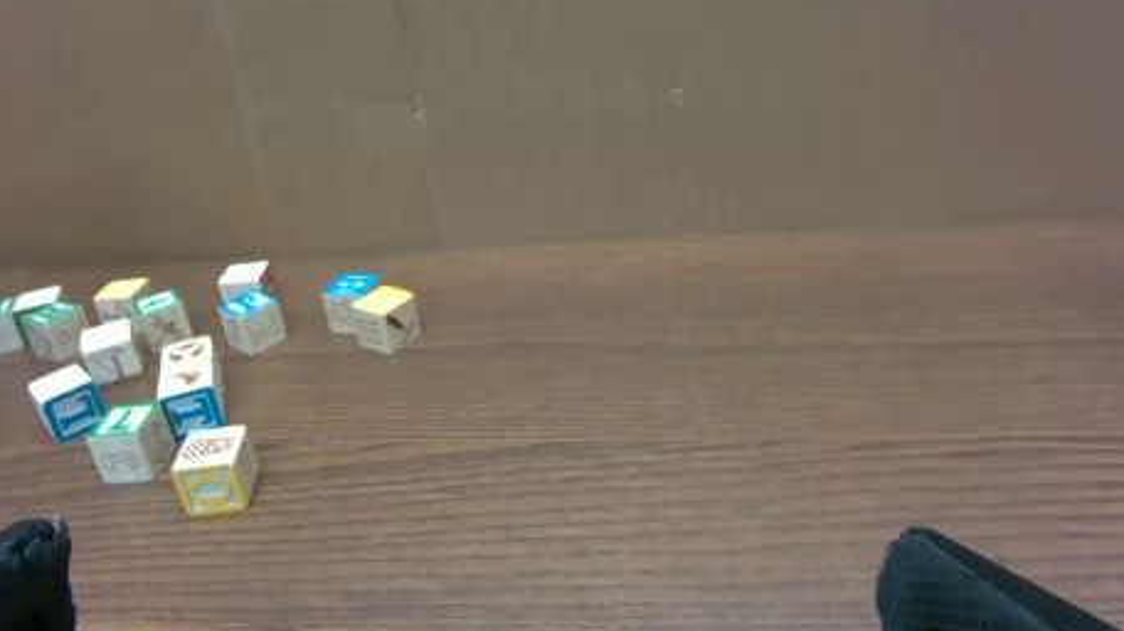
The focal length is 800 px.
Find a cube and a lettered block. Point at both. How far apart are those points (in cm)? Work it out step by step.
Cube: at (129, 439), depth ≈ 41.0 cm
Lettered block: at (250, 314), depth ≈ 52.2 cm
Difference in the image plane ≈ 6.5 cm
Depth difference = 52.2 - 41.0 = 11.2 cm
Straight-line distance = √(difference in the image plane² + depth difference²) = √(6.5² + 11.2²) = 12.9 cm
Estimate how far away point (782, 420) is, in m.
0.40
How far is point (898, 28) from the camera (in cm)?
53.1
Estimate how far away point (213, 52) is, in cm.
61.6
